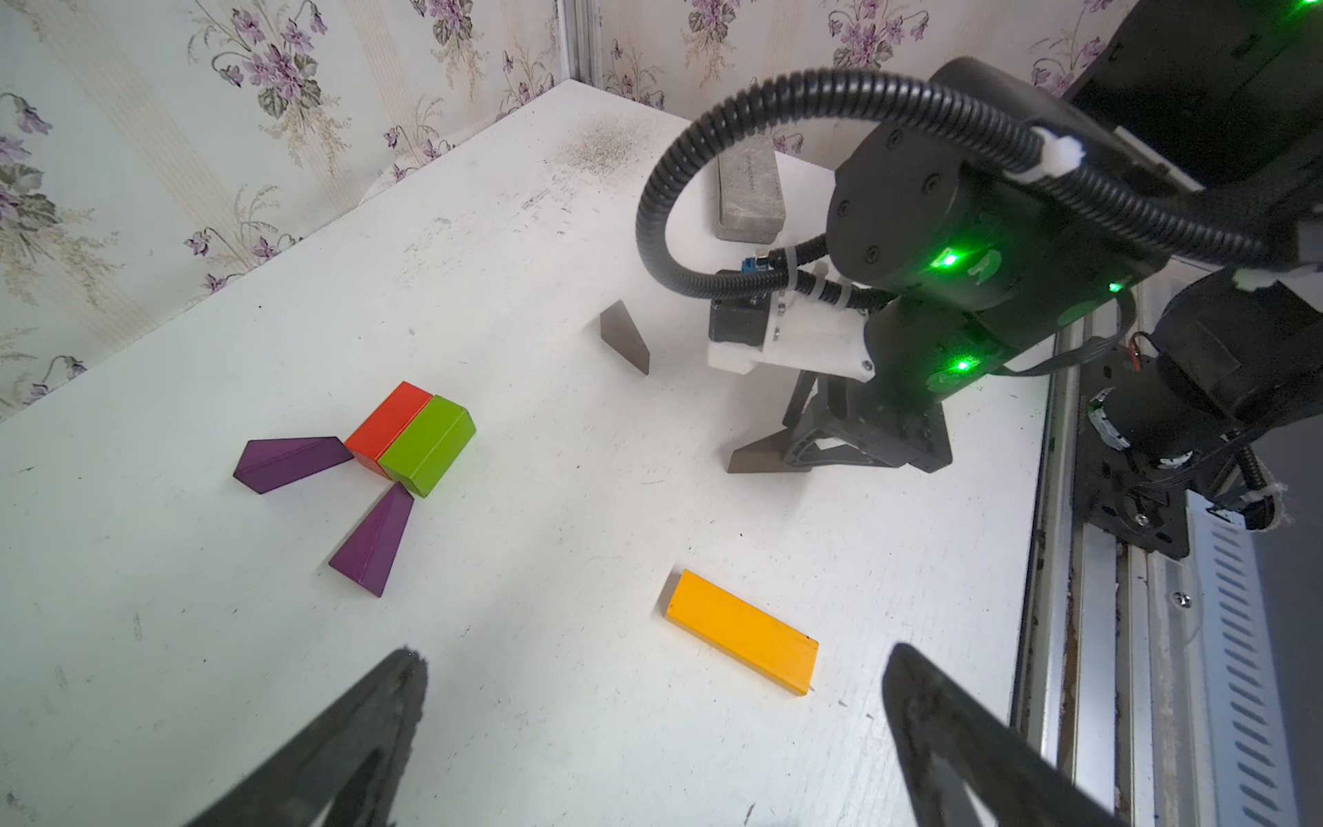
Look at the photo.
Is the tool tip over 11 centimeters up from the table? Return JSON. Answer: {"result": true}
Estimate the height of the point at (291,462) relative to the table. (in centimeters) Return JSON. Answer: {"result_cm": 2.2}
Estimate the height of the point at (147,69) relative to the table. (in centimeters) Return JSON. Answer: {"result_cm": 13.9}
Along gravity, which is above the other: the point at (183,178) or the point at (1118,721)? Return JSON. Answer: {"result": "point at (183,178)"}
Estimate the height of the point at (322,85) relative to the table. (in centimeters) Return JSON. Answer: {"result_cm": 8.7}
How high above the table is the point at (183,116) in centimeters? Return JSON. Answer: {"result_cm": 10.6}
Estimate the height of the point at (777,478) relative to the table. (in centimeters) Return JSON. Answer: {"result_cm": 0.0}
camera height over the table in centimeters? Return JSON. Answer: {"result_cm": 31.6}
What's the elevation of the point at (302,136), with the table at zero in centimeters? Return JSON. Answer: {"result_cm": 5.8}
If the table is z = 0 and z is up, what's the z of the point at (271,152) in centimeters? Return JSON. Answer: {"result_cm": 5.7}
